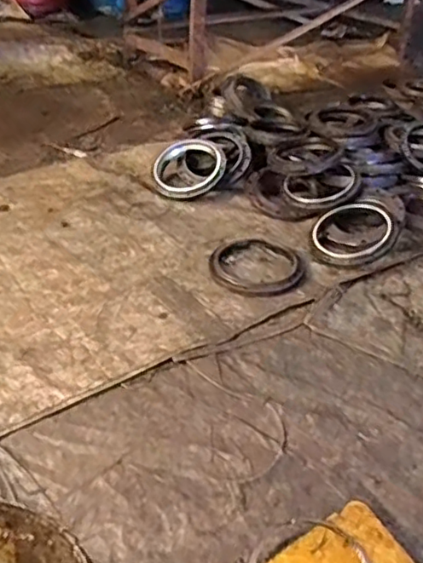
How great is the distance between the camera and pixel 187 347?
3.917 feet

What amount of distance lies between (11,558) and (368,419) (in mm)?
658

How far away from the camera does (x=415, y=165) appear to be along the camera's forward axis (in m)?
1.53

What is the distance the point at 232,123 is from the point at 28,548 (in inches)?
50.24

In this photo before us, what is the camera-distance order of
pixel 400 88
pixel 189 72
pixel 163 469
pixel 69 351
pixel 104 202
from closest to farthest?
pixel 163 469 → pixel 69 351 → pixel 104 202 → pixel 400 88 → pixel 189 72

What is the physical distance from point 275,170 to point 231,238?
0.726 feet

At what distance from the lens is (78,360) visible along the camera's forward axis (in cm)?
117.0

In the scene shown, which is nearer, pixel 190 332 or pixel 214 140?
pixel 190 332

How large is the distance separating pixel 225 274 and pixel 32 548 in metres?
0.81

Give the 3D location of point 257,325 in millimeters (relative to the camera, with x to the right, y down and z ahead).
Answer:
(96, 90, 1247)

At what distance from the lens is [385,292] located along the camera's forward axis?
131.5 centimetres

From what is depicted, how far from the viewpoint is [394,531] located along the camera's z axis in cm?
93.5

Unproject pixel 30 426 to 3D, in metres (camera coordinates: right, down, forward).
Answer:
(-0.302, 0.243, 1.055)

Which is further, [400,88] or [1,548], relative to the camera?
[400,88]

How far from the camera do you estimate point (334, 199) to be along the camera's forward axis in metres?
1.45

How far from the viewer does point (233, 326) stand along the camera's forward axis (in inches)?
48.83

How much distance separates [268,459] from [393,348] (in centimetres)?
37.3

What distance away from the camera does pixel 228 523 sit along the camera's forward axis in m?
0.93

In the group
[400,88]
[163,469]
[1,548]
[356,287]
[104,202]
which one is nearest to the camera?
[1,548]

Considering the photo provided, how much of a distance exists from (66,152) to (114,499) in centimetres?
108.9

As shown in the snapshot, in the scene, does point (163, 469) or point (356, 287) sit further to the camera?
point (356, 287)

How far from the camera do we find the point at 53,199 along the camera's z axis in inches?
61.99

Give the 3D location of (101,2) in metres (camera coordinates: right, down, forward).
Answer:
(-0.452, -1.161, 2.531)
